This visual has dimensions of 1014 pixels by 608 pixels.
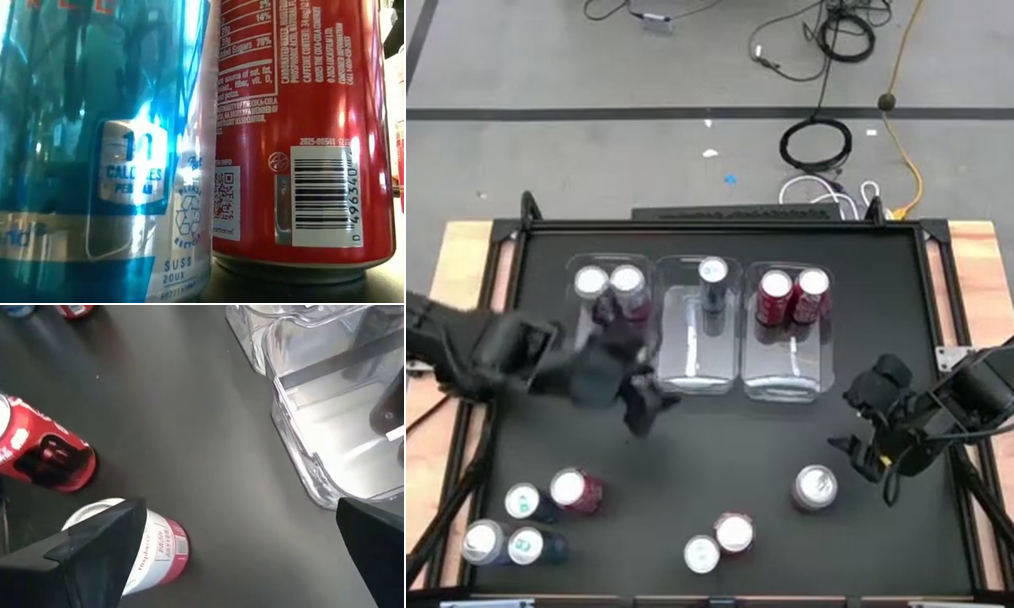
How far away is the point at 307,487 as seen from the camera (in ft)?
0.909

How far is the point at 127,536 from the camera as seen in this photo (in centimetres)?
8.9

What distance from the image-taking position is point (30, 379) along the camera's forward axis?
407 millimetres

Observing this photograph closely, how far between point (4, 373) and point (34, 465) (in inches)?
10.07

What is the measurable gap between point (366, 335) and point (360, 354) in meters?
0.029

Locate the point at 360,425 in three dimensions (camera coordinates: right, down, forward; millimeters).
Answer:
(175, -34, 290)

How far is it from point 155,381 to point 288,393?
0.564ft

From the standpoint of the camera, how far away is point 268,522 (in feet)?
0.901

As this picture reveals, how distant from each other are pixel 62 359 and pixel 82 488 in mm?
208

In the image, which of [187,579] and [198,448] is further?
[198,448]

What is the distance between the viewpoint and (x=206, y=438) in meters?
0.321

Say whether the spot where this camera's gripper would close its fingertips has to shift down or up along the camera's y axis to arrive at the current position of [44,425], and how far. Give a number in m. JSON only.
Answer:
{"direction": "up", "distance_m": 0.048}

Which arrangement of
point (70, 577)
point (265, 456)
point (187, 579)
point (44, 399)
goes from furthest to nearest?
point (44, 399) → point (265, 456) → point (187, 579) → point (70, 577)

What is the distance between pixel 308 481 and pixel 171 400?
0.192 meters

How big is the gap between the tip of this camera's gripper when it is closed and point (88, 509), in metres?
0.123

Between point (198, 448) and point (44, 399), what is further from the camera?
point (44, 399)

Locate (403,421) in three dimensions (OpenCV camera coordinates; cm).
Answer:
(21.8, -3.8, 28.1)

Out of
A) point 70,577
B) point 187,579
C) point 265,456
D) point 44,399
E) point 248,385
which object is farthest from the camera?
point 44,399

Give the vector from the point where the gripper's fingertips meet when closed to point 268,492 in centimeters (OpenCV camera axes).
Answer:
(5.4, 1.9, 17.7)

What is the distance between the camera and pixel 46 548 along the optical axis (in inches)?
2.52

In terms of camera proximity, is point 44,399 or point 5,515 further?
point 44,399

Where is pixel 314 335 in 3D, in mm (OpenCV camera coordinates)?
(119, -129, 281)

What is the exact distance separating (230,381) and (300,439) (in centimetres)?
17.1

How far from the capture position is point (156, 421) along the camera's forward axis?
0.342 m

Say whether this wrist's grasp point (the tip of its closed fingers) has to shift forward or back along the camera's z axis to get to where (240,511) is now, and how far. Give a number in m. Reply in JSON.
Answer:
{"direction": "forward", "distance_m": 0.176}

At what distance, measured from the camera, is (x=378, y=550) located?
0.080 m

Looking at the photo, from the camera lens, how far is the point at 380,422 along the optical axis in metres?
0.286
